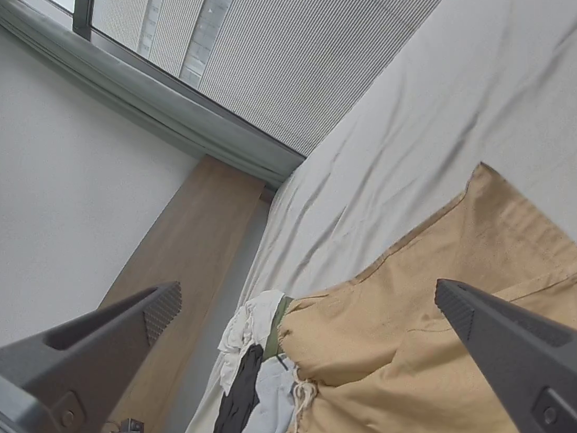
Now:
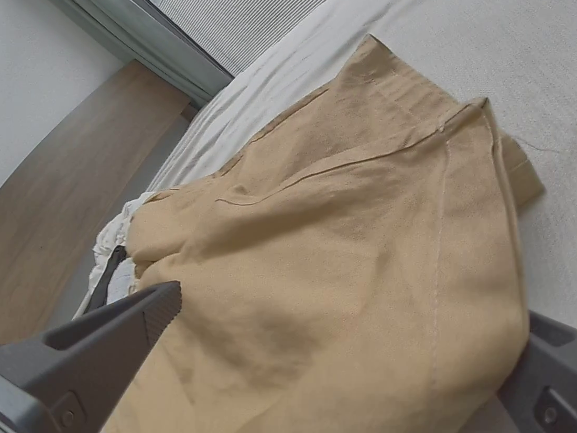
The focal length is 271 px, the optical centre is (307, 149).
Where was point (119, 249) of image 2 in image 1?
[255, 349]
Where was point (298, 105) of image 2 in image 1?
[427, 221]
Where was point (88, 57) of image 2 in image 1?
[163, 160]
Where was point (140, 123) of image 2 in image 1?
[225, 216]
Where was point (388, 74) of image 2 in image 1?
[507, 203]
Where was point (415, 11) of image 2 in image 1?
[505, 127]
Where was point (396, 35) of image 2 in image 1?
[497, 154]
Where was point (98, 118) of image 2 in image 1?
[186, 217]
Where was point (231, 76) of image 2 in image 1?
[301, 155]
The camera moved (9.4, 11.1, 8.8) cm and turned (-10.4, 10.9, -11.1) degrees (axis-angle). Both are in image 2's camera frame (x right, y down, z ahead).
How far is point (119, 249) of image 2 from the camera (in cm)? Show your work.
Match in image 1: (255, 349)
Lens distortion: too large to triangulate
Estimated depth: about 48.9 cm
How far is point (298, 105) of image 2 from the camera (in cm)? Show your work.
Match in image 1: (427, 221)
Lens distortion: too large to triangulate
Estimated depth: about 32.0 cm
